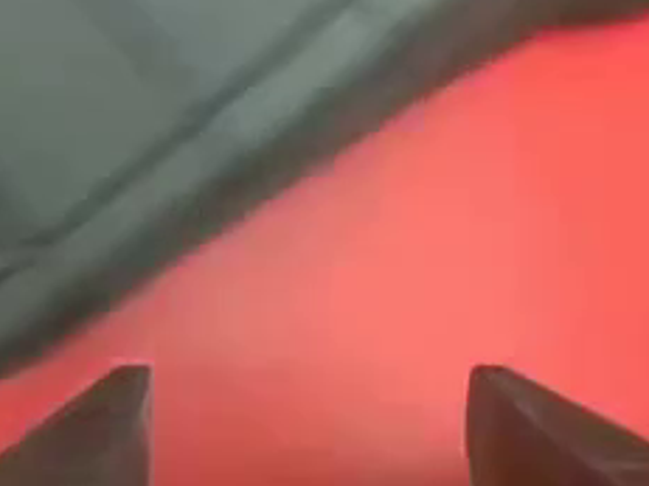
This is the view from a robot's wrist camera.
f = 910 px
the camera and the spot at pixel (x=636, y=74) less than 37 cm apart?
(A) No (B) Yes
B
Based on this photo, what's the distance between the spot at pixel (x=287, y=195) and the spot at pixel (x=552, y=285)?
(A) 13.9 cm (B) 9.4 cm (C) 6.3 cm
C
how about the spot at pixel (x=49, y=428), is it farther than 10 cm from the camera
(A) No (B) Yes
A
